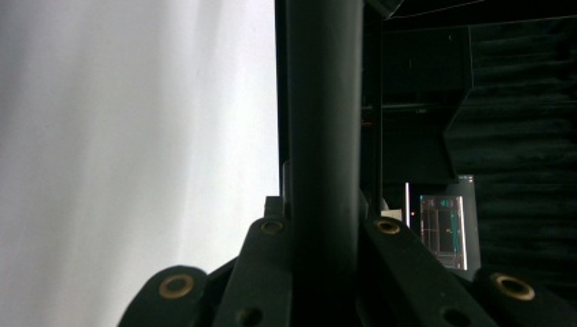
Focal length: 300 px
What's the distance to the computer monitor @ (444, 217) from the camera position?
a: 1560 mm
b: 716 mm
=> a: 1560 mm
